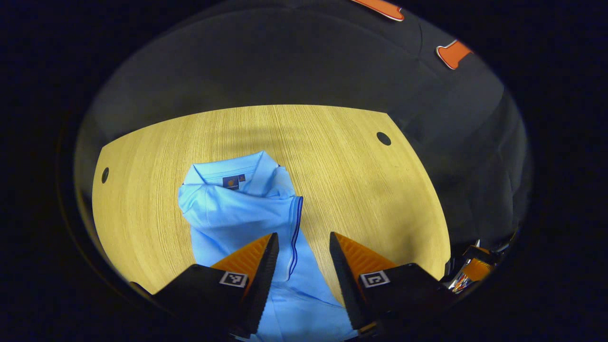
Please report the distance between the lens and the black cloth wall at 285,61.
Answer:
23.1 cm
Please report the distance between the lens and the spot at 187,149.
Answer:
25.3 cm
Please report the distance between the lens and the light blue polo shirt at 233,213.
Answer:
21.2 cm
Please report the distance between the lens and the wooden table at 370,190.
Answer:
30.0 cm
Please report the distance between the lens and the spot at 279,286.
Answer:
16.4 cm
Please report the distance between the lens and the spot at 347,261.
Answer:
9.0 cm
